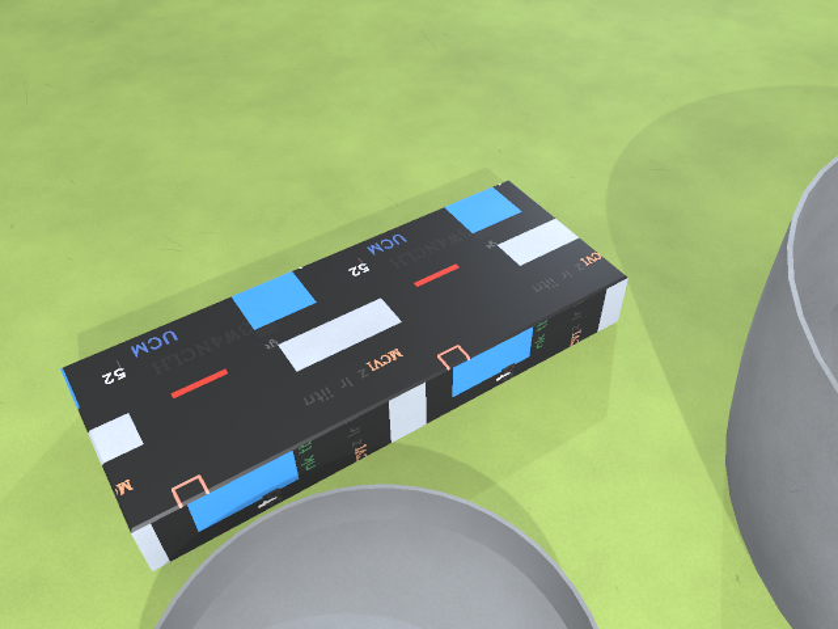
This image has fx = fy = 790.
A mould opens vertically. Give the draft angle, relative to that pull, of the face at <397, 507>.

~8°

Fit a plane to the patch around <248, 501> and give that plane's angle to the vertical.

~0°

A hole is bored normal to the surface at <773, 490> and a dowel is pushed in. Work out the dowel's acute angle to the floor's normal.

~86°

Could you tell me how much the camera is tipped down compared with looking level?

~46°

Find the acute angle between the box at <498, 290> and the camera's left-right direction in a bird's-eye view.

~33°

